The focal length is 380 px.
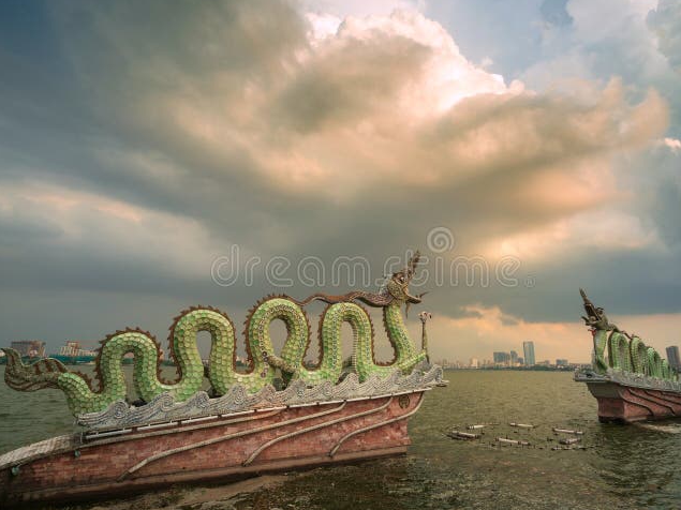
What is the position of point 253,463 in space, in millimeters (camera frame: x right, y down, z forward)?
(-3109, 7733, 14200)

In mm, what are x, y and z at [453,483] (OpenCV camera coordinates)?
(4555, 9274, 14811)

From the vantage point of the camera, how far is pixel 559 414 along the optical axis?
36257 millimetres

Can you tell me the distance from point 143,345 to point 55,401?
148ft

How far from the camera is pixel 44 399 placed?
50217mm

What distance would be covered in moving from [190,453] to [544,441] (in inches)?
808

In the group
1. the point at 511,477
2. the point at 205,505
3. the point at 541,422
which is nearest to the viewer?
the point at 205,505

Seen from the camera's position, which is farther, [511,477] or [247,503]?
[511,477]

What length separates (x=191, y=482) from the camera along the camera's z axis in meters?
13.3

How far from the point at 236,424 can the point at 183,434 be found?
171cm

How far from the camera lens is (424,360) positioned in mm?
19348

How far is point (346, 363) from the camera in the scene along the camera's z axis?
60.8 ft

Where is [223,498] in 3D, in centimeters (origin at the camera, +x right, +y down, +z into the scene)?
(-369, 792, 1252)

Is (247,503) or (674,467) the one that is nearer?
(247,503)

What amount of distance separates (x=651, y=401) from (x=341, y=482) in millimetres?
30788

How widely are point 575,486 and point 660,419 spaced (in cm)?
2461

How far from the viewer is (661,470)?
16733mm

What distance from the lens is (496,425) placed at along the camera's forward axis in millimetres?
28140

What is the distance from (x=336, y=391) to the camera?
16034 millimetres

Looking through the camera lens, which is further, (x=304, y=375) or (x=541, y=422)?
(x=541, y=422)

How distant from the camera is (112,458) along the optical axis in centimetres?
1262

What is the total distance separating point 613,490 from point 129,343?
1923cm

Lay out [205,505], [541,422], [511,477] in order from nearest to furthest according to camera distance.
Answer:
[205,505]
[511,477]
[541,422]
